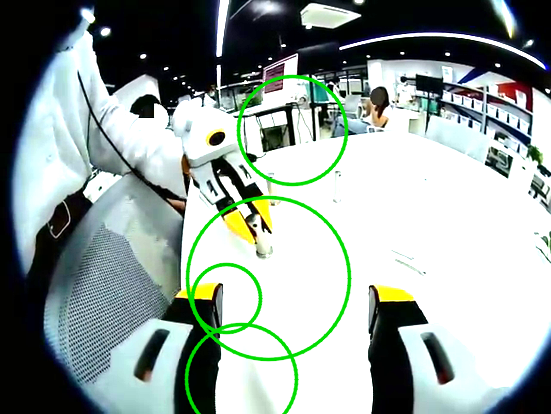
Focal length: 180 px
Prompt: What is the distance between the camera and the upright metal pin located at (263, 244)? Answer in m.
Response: 0.236 m

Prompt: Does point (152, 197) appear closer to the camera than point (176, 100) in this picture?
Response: yep

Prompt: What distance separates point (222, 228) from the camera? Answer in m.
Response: 0.320 m

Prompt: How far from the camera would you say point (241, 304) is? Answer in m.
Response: 0.190 m

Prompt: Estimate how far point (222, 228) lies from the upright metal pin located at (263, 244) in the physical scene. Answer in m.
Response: 0.122 m

